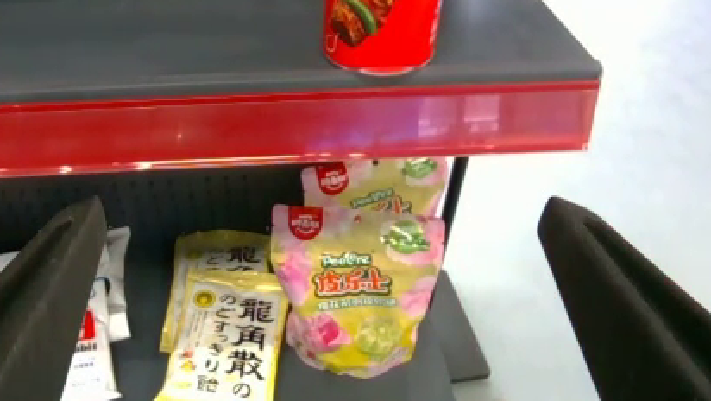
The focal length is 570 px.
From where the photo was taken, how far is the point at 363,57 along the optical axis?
0.32m

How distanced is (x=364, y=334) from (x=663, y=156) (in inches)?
68.01

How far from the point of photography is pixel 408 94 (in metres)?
0.33

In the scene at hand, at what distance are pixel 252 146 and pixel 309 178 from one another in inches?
11.24

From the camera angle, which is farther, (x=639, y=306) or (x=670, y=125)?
(x=670, y=125)

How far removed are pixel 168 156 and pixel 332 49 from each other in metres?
0.11

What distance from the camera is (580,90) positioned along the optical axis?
1.153 feet

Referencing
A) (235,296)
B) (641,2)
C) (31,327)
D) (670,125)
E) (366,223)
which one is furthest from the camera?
(641,2)

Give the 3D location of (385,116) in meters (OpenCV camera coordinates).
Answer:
(0.016, -0.047, 0.331)

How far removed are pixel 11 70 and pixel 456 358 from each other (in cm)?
115.5

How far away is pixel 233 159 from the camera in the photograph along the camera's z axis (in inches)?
12.57

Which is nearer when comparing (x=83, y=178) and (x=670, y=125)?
(x=83, y=178)

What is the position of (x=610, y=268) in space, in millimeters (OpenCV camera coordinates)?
(47, 13, 115)

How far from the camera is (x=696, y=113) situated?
2.22 metres

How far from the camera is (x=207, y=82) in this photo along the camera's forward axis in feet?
1.03

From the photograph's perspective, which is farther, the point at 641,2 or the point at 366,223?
the point at 641,2

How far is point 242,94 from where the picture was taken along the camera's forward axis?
31.1cm

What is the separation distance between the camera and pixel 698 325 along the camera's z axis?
101mm

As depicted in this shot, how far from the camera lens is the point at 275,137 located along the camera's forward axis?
32.1cm

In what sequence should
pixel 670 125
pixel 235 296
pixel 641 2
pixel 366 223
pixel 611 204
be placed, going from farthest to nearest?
pixel 641 2
pixel 670 125
pixel 611 204
pixel 235 296
pixel 366 223

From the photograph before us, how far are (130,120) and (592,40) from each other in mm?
2579

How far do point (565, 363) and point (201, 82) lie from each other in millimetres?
1257

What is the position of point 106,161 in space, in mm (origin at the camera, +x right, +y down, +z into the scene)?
(-139, -22, 304)
